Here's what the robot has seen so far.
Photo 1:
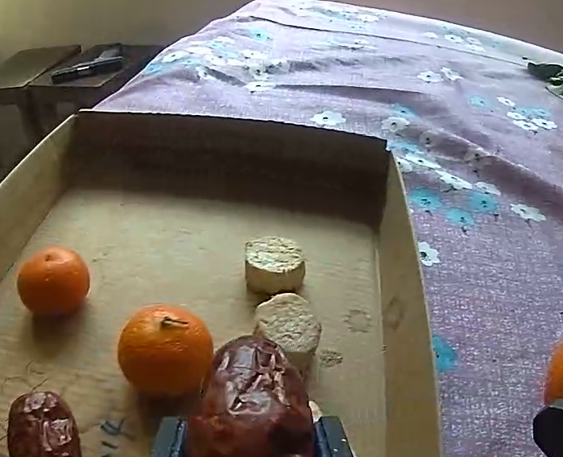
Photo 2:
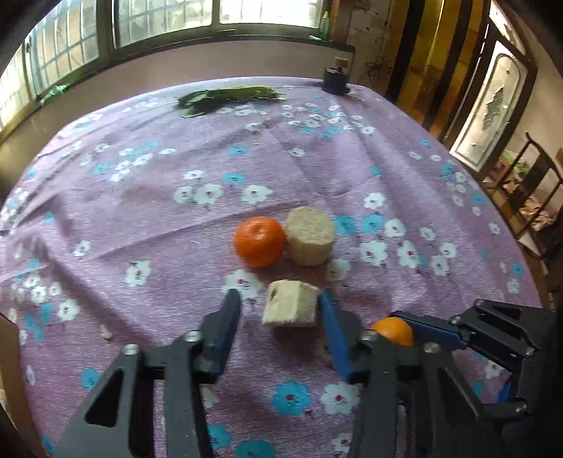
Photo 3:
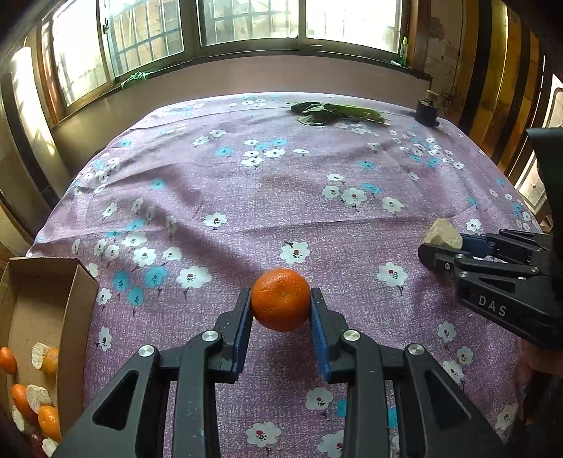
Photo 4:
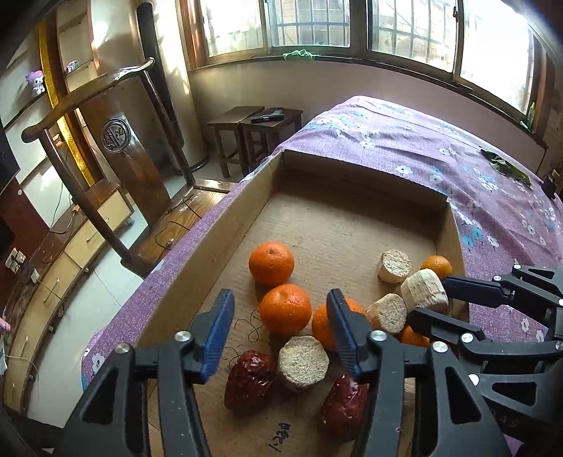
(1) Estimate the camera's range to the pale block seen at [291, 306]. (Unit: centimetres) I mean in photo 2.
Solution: 10.4 cm
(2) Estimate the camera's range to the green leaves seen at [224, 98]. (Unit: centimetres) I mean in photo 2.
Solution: 30.7 cm
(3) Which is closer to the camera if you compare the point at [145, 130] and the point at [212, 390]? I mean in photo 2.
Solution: The point at [212, 390]
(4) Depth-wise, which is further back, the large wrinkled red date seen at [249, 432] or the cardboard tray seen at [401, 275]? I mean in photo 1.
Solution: The cardboard tray
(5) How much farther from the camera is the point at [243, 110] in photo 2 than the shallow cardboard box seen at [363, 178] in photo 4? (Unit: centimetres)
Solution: 7.9 cm
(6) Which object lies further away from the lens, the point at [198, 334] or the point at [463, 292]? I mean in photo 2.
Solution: The point at [463, 292]
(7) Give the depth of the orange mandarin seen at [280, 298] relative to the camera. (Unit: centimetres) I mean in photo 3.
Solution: 10.4 cm
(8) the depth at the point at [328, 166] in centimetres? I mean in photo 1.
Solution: 30.7 cm
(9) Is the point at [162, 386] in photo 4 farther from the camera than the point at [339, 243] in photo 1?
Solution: No
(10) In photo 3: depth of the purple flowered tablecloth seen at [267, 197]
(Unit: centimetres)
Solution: 21.3 cm
